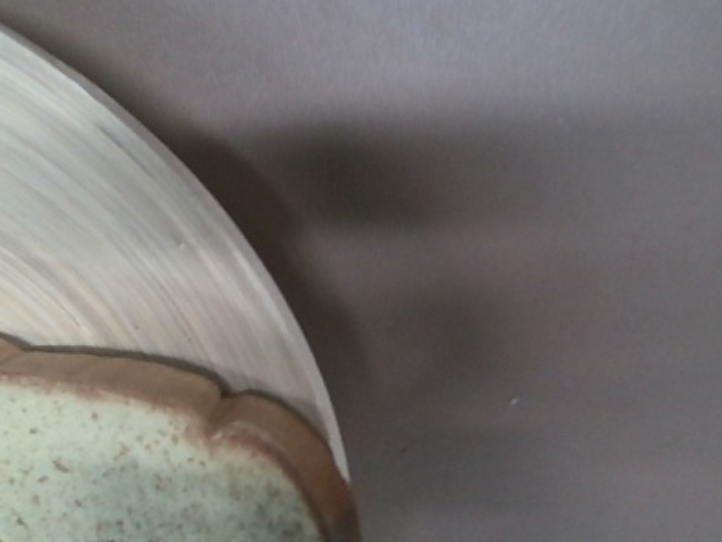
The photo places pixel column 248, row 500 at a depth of 16.8 centimeters.
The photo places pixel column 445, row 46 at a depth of 18.8 centimeters.
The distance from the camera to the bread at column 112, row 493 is 18.1 centimeters.
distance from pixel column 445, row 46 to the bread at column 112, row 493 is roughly 14.5 centimeters
